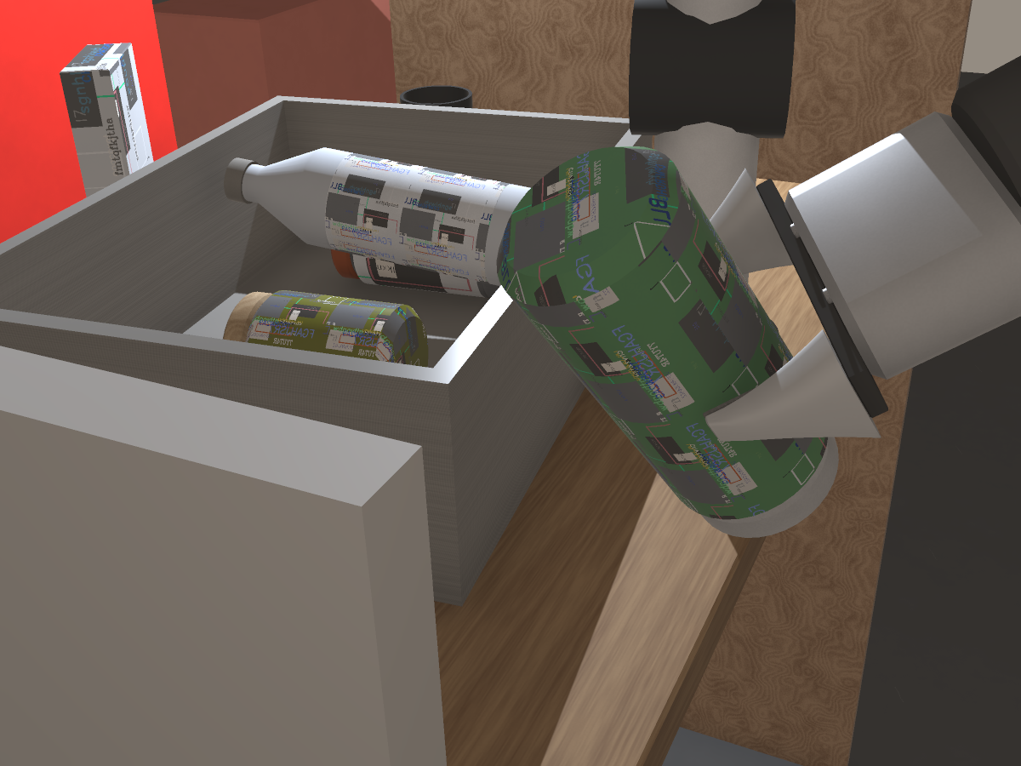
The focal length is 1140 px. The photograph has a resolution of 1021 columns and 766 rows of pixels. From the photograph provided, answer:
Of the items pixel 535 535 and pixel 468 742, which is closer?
pixel 468 742

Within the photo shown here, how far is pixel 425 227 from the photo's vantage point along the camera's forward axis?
0.731m

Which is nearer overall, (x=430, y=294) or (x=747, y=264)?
(x=747, y=264)

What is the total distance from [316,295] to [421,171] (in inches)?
5.08

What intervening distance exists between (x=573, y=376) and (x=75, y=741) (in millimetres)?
453

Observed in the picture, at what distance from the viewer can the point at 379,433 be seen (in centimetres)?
50.4

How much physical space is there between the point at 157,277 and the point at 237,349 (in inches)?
10.88

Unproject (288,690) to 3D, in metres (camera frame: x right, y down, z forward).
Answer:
(-0.042, 0.058, 0.216)

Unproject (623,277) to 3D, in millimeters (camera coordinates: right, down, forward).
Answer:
(32, -30, 320)

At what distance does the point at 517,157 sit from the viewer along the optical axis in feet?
2.766

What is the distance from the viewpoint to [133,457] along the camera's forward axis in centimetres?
20.5

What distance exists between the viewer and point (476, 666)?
501 millimetres

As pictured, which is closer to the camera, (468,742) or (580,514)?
(468,742)

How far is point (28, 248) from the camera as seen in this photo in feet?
2.100

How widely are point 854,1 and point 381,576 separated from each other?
3.432ft

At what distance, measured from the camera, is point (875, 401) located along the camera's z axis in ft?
1.116

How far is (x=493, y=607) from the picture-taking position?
0.536 m
